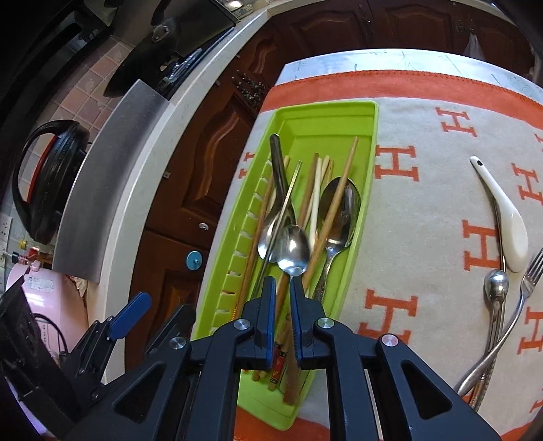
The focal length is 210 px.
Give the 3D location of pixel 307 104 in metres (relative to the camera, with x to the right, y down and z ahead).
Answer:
(0.029, -0.139, 0.195)

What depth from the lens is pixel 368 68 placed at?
0.775ft

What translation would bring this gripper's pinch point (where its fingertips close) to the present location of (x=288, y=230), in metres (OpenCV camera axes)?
(0.006, -0.038, 0.058)

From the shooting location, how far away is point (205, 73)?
30.0cm

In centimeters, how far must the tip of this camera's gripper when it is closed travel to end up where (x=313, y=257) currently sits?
5.1

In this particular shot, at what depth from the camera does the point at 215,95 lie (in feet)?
1.17

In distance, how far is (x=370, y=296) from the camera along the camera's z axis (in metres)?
0.16

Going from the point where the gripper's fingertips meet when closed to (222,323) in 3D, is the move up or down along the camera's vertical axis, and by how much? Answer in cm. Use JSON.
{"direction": "down", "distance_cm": 5.8}

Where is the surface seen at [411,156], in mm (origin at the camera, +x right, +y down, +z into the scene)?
(134, -77, 172)

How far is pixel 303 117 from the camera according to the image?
0.21m

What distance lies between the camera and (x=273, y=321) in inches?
3.25

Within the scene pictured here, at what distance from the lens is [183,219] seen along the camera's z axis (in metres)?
0.34

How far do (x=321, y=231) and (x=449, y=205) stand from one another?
12.5cm

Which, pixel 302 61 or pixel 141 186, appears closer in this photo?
pixel 141 186

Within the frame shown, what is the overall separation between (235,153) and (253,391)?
0.45 metres

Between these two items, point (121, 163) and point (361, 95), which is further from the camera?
point (121, 163)

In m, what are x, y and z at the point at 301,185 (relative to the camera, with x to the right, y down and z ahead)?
(0.023, -0.050, 0.220)

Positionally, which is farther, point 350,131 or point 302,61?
point 302,61

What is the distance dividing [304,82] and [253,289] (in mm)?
323

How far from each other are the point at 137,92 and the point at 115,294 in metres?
0.34

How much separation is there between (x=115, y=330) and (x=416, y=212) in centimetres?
29.0

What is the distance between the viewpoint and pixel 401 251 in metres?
0.16

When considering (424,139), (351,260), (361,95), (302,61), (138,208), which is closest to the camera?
(351,260)

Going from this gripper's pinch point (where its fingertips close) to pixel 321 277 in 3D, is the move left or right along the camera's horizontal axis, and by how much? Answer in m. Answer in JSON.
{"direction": "right", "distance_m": 0.034}

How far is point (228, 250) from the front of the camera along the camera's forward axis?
0.635 feet

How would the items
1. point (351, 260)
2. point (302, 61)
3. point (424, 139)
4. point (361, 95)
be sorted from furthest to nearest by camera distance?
point (302, 61)
point (361, 95)
point (424, 139)
point (351, 260)

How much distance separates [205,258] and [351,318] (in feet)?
1.02
